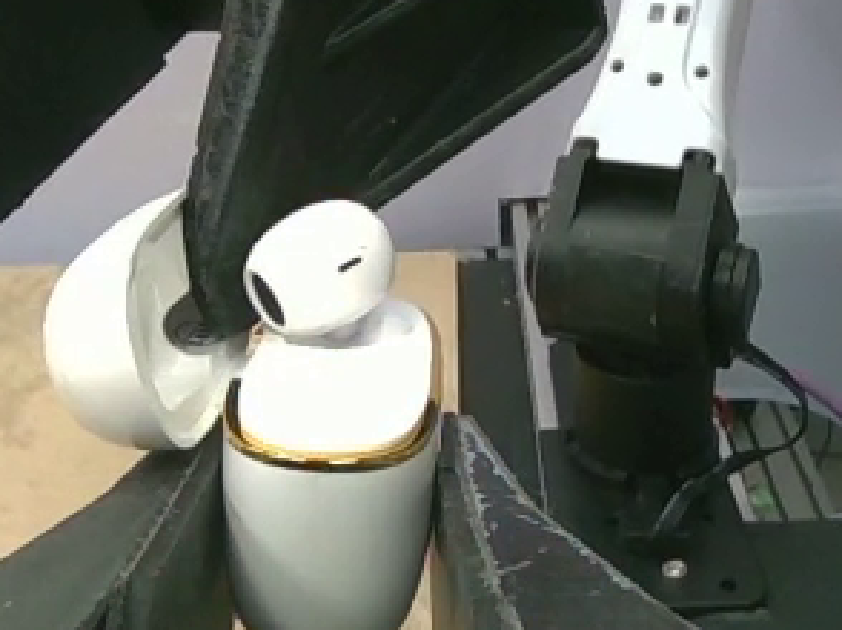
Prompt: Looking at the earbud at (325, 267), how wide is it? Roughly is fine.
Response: About 0.02m, judging by the image.

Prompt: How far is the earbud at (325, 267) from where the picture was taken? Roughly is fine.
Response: Roughly 0.13m from the viewpoint.

